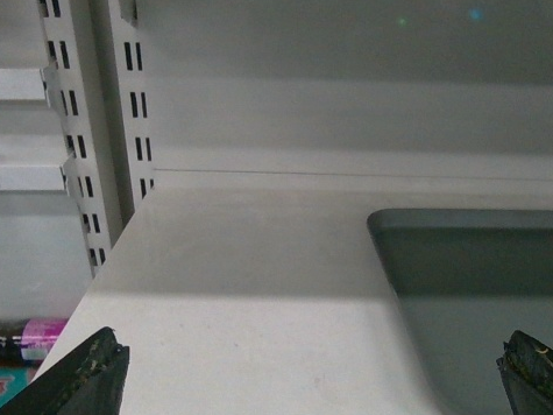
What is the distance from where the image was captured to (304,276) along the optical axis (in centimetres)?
38.0

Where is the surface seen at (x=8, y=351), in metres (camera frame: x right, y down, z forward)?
(-0.335, 0.180, 0.569)

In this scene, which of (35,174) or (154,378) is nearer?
(154,378)

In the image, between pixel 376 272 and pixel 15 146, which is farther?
pixel 15 146

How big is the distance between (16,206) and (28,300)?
13.4 centimetres

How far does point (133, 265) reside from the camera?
39.1 centimetres

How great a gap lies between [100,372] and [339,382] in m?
0.214

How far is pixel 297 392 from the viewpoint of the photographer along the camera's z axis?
0.266m

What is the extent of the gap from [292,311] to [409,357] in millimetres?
87

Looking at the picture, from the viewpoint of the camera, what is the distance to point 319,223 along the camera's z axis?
1.532 feet

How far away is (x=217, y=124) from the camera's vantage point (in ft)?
1.677

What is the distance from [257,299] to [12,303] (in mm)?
415

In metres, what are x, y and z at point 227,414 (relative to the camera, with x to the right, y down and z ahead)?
(-0.027, 0.115, 0.251)

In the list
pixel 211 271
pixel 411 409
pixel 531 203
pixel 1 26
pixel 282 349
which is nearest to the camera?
pixel 411 409

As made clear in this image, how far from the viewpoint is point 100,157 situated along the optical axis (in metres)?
0.534

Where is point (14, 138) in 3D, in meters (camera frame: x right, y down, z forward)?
(-0.280, -0.074, 0.503)

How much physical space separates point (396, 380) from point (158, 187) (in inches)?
13.97

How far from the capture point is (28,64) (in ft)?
1.562

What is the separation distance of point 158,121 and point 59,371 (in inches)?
17.73

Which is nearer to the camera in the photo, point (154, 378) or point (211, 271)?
point (154, 378)

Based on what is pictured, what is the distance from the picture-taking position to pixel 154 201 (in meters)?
0.504

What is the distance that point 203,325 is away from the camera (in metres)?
0.320

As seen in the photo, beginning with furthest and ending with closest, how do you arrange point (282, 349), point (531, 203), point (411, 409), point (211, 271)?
point (531, 203), point (211, 271), point (282, 349), point (411, 409)
